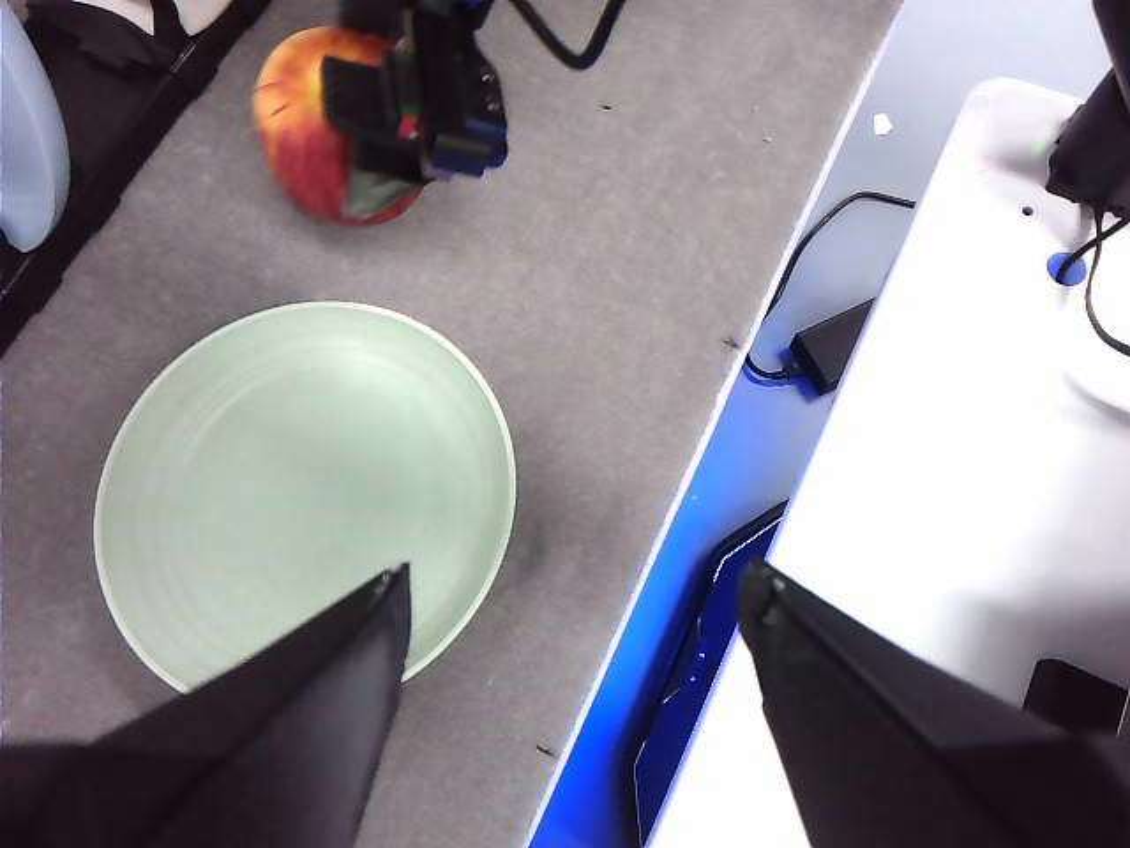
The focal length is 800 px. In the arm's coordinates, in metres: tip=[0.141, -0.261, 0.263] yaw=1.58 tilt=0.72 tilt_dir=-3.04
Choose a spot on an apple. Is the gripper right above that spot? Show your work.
Apple: pixel (320, 133)
Going straight down, the gripper lands at: (636, 704)
Error right in the image ~ -0.134 m
Error up in the image ~ 0.240 m
Image right, in the arm's axes = (cos(yaw), sin(yaw)) = (cos(1.58), sin(1.58)) = (-0.009, 1.000)
Image up, in the arm's axes = (-sin(yaw), cos(yaw)) = (-1.000, -0.009)
Move = error right * image right + error up * image up = -0.134 * (-0.009, 1.000) + 0.240 * (-1.000, -0.009) = (-0.239, -0.136) m
Goal = tip + move = (0.141, -0.261) + (-0.239, -0.136) = (-0.098, -0.397) m
Distance to move = sqrt((-0.239)**2 + (-0.136)**2) = 0.275 m
Lined up (within 0.02 m)? 0.275 >= 0.02, so no
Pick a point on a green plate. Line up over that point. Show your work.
Green plate: pixel (302, 486)
Going straight down, the gripper lands at: (636, 704)
Error right in the image ~ -0.158 m
Error up in the image ~ 0.091 m
Image right, in the arm's axes = (cos(yaw), sin(yaw)) = (cos(1.58), sin(1.58)) = (-0.009, 1.000)
Image up, in the arm's axes = (-sin(yaw), cos(yaw)) = (-1.000, -0.009)
Move = error right * image right + error up * image up = -0.158 * (-0.009, 1.000) + 0.091 * (-1.000, -0.009) = (-0.090, -0.159) m
Goal = tip + move = (0.141, -0.261) + (-0.090, -0.159) = (0.051, -0.420) m
Distance to move = sqrt((-0.090)**2 + (-0.159)**2) = 0.183 m
Lined up already (within 0.02 m)? 0.183 >= 0.02, so no
